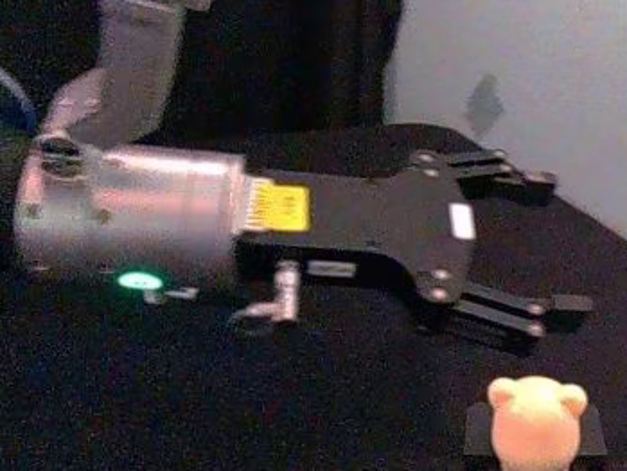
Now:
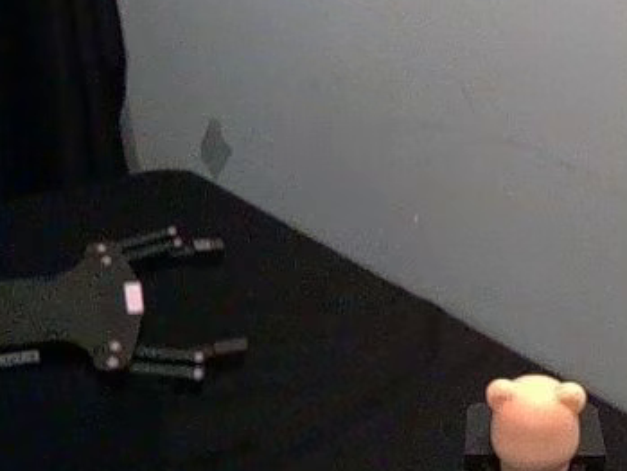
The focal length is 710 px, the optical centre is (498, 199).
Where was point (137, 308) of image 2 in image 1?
[466, 235]
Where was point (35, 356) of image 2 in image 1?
[349, 271]
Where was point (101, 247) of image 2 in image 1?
[426, 157]
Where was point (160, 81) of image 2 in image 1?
[436, 35]
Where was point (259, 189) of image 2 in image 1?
[530, 156]
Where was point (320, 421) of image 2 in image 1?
out of view
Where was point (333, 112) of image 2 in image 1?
out of view
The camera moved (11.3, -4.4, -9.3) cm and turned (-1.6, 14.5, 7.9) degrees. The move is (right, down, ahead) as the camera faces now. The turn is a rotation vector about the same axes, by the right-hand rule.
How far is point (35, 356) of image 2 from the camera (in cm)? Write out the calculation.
Match in image 1: (349, 271)
Lens distortion: too large to triangulate
Depth by eye ≈ 36.4 cm
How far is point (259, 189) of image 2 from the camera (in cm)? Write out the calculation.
Match in image 1: (530, 156)
Lens distortion: small
With the camera's turn undone = (530, 156) rotated by (1.6, -14.5, -7.9) degrees = (341, 143)
Shift in x = 341 − 259 = 82 px
Pixels from centre = 341 − 498 = -157 px
Depth = (focal length × move right − pixels from centre × move ahead) ÷ shift = (710 × 11.3 − (-157) × (-9.3)) ÷ 82 = (8023 − 1460.1) ÷ 82 = 6562.9 ÷ 82 = 80.0 cm
